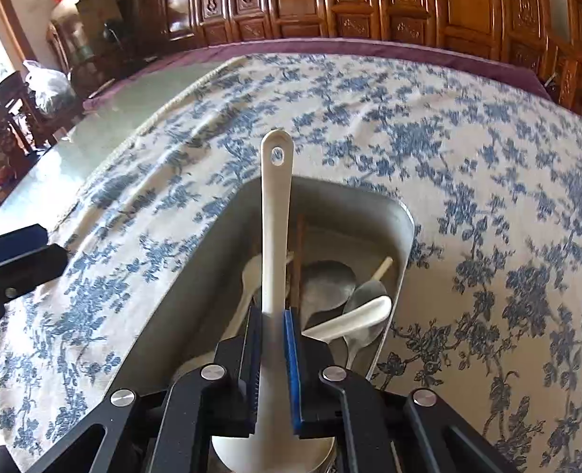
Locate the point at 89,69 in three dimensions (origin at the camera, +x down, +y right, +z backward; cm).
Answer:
(-95.2, -110.1, -112.9)

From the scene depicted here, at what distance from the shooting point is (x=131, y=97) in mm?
598

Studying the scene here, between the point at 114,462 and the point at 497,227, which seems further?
the point at 497,227

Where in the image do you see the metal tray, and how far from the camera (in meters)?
[397, 229], 0.181 meters

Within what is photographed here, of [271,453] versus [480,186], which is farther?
[480,186]

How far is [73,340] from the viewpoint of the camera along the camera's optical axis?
198 millimetres

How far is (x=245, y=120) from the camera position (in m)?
0.374

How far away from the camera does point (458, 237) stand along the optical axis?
211 mm

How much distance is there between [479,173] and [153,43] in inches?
74.01

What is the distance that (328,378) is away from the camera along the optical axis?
0.075 metres

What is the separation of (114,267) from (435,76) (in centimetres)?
55.2

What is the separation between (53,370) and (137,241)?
0.161m

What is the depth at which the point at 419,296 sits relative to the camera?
0.617 ft

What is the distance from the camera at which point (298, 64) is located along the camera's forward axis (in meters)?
0.495

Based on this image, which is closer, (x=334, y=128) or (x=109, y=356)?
(x=109, y=356)

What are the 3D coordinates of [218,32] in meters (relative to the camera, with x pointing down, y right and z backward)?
(-1.037, -0.347, -1.179)

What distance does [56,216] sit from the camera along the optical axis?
330 millimetres

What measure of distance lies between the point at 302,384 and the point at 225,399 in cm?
2.2
